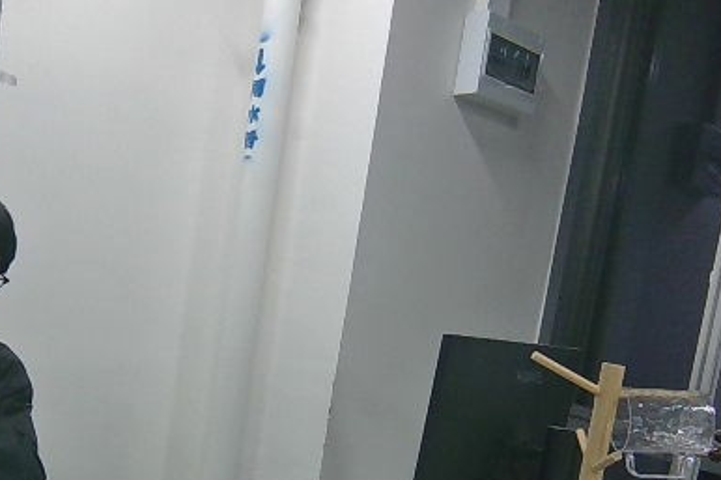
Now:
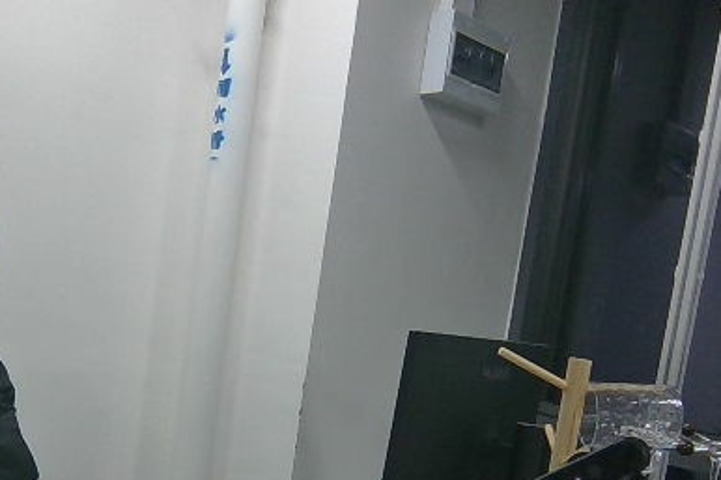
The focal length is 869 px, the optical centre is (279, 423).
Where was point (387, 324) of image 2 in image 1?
[419, 323]
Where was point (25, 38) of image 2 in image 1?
[63, 38]
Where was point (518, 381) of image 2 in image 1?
[550, 385]
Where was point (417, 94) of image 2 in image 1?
[450, 95]
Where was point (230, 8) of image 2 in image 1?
[266, 9]
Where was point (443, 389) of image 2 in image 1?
[475, 391]
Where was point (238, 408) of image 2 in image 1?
[267, 405]
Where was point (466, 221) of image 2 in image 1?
[498, 222]
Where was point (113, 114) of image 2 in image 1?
[148, 114]
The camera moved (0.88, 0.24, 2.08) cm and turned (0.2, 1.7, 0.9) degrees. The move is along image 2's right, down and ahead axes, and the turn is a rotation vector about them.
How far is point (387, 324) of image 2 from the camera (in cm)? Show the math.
Match in image 1: (419, 323)
Lens distortion: small
Without the rotation = (419, 323) rotated by (-0.2, -1.7, -0.9) degrees = (391, 325)
Parallax in x = 391 − 387 = 4 px, too small to triangulate
Depth by eye ≈ 272.4 cm
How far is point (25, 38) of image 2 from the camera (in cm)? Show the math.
Match in image 1: (63, 38)
Lens distortion: small
Without the rotation = (63, 38) rotated by (-0.2, -1.7, -0.9) degrees = (30, 42)
Parallax in x = 30 − 25 = 5 px, too small to triangulate
Depth by eye ≈ 249.6 cm
